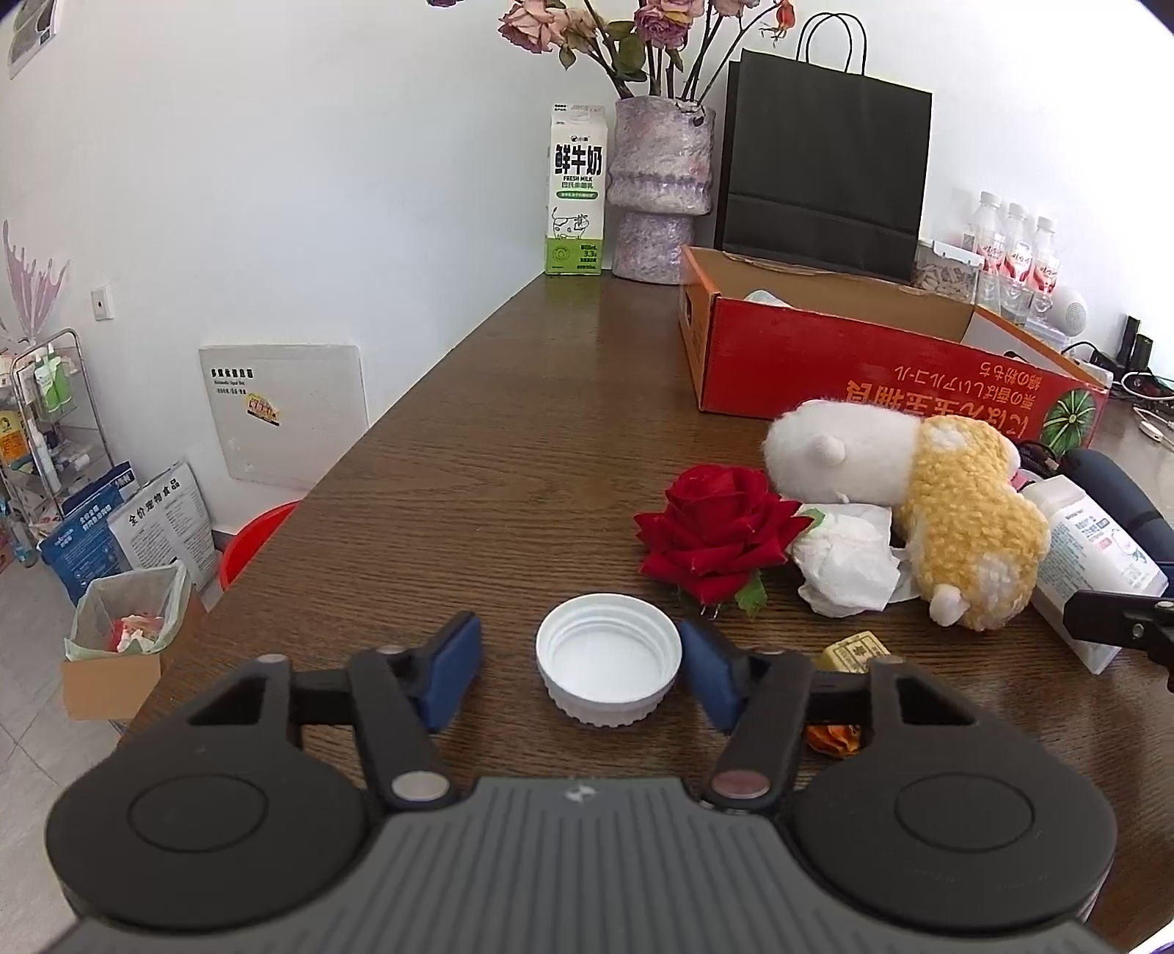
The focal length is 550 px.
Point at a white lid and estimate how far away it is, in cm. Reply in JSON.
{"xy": [609, 650], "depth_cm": 15.4}
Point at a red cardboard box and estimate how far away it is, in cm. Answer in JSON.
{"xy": [845, 339], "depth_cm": 28.4}
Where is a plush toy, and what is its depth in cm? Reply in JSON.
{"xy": [976, 541], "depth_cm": 15.4}
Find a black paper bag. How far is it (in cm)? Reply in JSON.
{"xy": [825, 157], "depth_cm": 53.9}
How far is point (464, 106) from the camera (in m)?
0.658
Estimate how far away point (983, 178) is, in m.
0.569
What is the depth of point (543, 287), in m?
0.613
